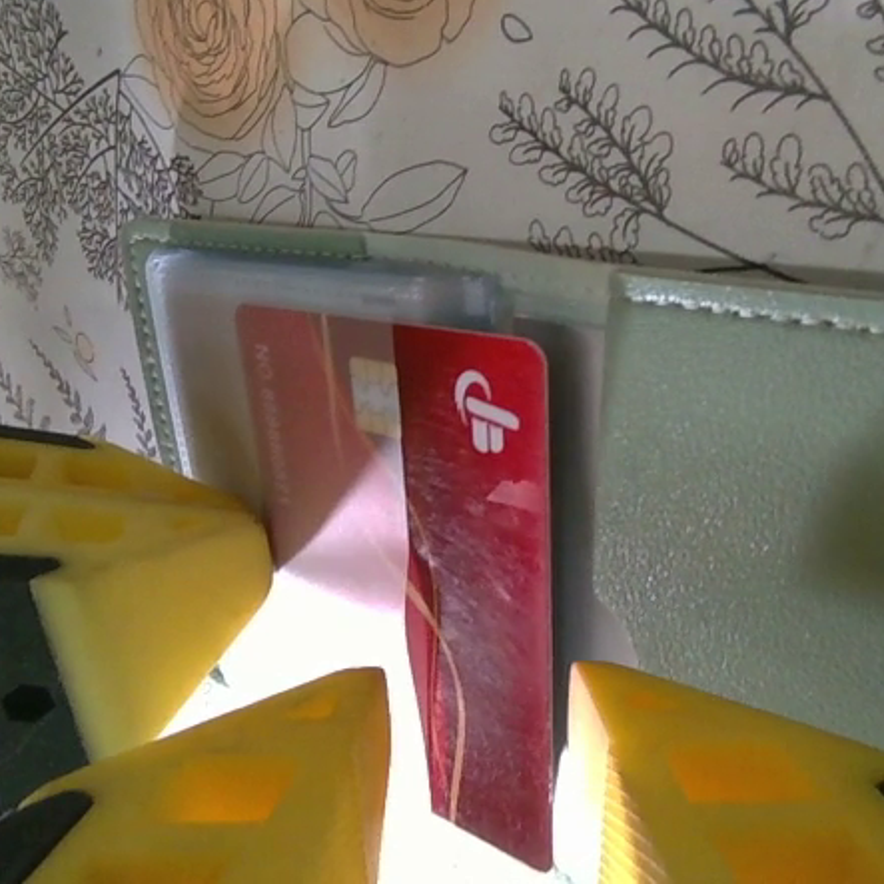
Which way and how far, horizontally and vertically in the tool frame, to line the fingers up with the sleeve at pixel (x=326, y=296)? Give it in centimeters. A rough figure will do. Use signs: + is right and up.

-2, 4

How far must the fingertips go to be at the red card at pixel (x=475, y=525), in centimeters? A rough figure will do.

2

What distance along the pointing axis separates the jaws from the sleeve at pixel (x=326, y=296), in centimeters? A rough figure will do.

3

